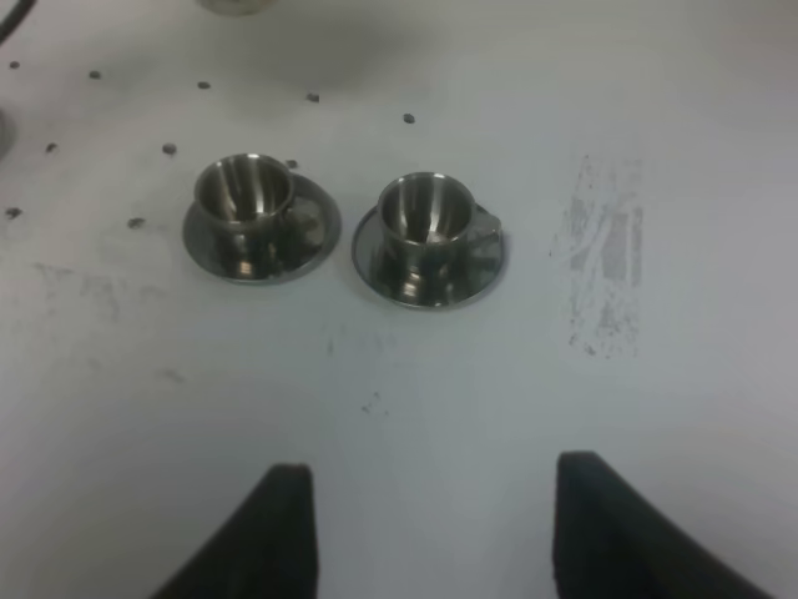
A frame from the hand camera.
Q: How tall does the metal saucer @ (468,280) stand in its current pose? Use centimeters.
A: 2.0 cm
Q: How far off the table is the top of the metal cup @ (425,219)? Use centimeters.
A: 4.4 cm
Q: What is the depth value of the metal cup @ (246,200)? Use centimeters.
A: 46.8 cm
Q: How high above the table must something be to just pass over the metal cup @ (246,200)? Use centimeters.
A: 4.3 cm
